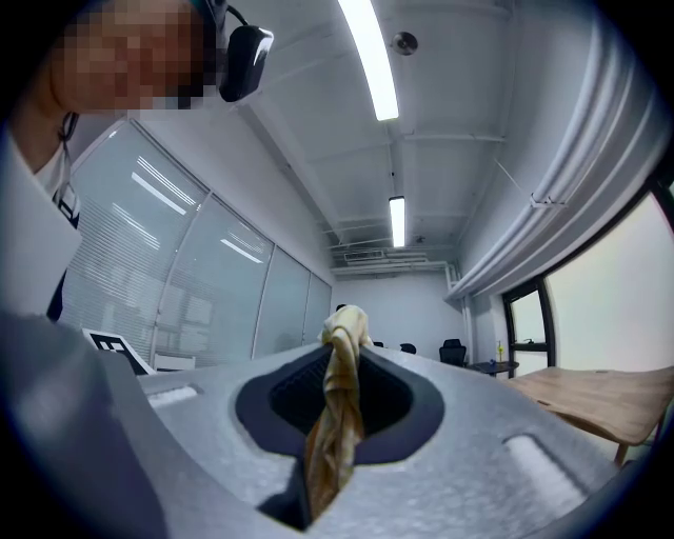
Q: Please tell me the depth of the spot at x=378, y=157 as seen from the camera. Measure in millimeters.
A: 2051
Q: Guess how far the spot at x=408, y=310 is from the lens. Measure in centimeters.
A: 358.2
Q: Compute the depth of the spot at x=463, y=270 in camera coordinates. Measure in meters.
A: 3.054
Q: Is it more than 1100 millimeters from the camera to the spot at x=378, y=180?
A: Yes
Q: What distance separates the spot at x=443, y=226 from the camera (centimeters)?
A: 310.8
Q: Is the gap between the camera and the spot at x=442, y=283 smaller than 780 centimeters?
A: Yes
